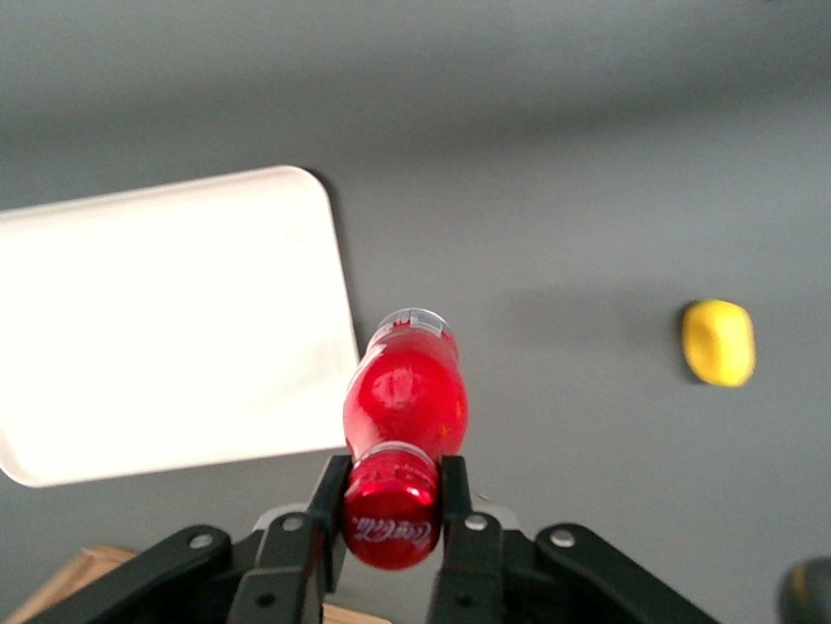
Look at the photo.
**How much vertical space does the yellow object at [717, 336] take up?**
About 4.3 centimetres.

